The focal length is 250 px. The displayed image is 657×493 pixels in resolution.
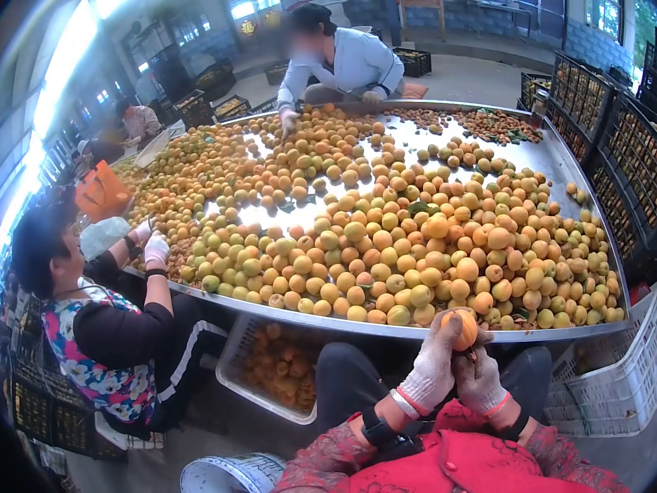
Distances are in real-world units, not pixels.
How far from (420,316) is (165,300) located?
2.094 feet

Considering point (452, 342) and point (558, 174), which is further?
point (558, 174)

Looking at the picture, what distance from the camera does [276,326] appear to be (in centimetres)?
82.1

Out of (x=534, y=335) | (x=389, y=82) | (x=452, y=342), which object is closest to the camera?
(x=452, y=342)

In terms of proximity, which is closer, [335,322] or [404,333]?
[404,333]

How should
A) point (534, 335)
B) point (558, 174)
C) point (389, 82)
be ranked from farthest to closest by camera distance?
point (389, 82)
point (558, 174)
point (534, 335)

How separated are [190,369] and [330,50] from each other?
1.410m

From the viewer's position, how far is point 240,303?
606 mm

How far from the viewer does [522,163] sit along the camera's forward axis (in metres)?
0.712

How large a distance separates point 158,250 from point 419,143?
3.259 ft

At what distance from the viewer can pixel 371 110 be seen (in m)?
1.079

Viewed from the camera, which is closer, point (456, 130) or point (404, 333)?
point (404, 333)

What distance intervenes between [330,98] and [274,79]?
2.026 metres

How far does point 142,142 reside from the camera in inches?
68.31

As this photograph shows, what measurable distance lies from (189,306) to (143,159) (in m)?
1.362

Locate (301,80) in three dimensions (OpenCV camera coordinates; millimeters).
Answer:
(-157, -854, 1098)

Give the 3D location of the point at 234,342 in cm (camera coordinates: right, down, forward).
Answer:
(-31.6, 31.4, 75.3)

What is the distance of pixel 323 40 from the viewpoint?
0.918 meters

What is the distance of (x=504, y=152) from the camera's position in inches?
30.13

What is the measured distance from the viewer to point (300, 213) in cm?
84.1

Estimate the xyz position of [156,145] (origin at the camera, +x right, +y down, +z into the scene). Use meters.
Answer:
(-1.223, -0.692, 1.361)

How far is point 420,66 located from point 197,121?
2340 millimetres

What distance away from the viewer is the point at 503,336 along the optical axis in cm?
40.6
